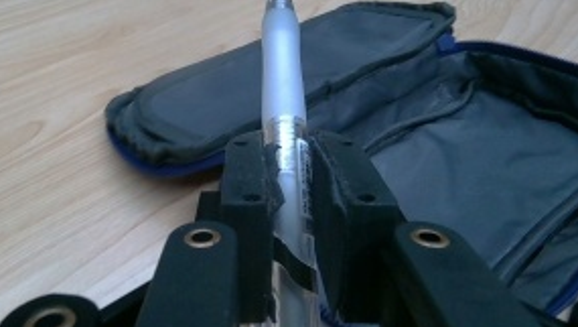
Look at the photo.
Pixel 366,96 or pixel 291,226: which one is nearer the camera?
pixel 291,226

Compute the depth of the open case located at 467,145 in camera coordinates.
25.8 cm

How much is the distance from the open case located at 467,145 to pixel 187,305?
23.3 cm

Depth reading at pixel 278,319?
8.4 cm

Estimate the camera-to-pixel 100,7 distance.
33.5 cm

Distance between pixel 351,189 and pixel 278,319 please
2.8 cm

